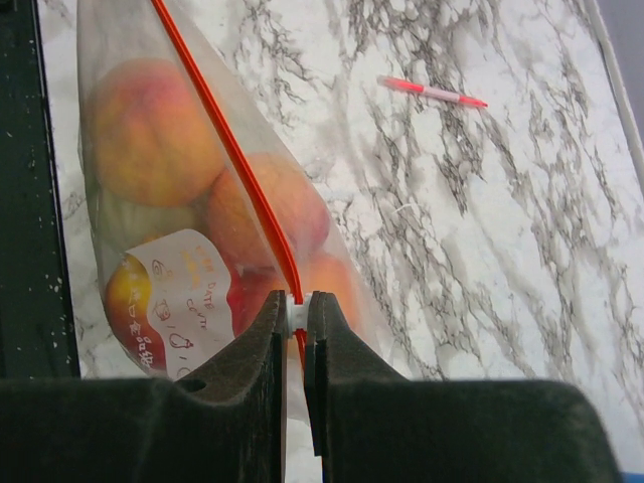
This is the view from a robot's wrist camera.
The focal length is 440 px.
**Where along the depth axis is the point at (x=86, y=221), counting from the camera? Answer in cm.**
around 33.2 cm

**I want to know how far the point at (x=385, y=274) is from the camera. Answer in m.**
around 0.420 m

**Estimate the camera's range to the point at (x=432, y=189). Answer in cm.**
around 46.2 cm

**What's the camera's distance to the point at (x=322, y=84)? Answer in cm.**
around 43.7 cm

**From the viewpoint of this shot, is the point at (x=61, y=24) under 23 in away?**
yep

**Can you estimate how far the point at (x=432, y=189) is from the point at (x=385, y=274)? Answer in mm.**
around 111 mm

